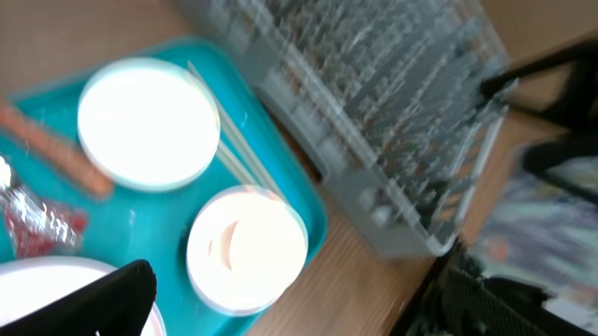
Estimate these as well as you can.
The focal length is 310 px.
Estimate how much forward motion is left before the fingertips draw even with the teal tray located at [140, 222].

That'd be 17.3 centimetres.

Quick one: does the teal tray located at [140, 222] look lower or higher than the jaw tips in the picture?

The teal tray located at [140, 222] is higher in the picture.

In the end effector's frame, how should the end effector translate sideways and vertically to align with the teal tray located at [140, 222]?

Move 15.7 centimetres to the left and 10.7 centimetres down.

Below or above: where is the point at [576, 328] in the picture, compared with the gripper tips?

In the picture, the point at [576, 328] is below the gripper tips.

